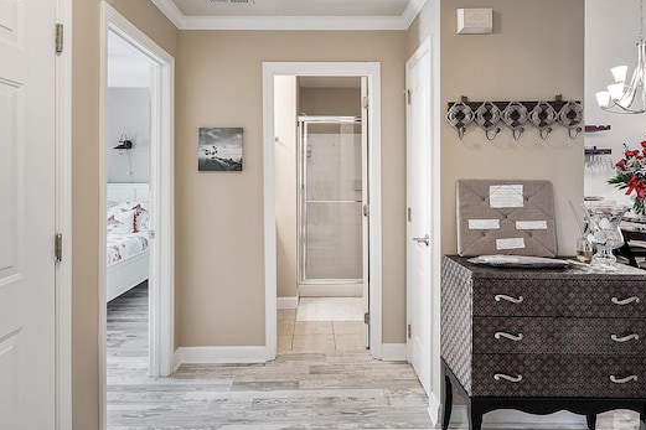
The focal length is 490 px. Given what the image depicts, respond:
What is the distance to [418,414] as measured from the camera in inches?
106

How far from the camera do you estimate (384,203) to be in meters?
3.53

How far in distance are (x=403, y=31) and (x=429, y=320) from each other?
2037mm

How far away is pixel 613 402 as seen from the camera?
2.01 metres

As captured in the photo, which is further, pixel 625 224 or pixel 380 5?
pixel 625 224

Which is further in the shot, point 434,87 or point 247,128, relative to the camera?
point 247,128

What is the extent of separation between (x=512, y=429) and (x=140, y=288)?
16.1 ft

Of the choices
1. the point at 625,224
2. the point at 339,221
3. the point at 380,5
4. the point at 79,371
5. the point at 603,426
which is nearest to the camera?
the point at 79,371

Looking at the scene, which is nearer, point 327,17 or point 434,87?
point 434,87

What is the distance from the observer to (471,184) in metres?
2.58

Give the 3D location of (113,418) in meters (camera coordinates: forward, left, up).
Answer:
(2.73, 1.15, -1.12)

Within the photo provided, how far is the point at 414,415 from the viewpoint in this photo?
2676mm

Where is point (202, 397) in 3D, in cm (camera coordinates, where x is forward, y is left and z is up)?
(298, 72, -110)

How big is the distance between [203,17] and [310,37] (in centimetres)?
75

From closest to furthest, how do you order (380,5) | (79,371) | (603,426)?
(79,371), (603,426), (380,5)

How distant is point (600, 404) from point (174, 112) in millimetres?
3015

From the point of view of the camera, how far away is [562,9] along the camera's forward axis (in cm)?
259

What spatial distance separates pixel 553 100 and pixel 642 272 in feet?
3.39

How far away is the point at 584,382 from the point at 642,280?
49 centimetres

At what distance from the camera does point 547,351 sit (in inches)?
80.2

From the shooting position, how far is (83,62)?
2.11 meters

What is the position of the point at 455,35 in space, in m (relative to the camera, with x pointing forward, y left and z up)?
(2.60, -0.71, 0.96)

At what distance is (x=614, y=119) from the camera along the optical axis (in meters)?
6.31
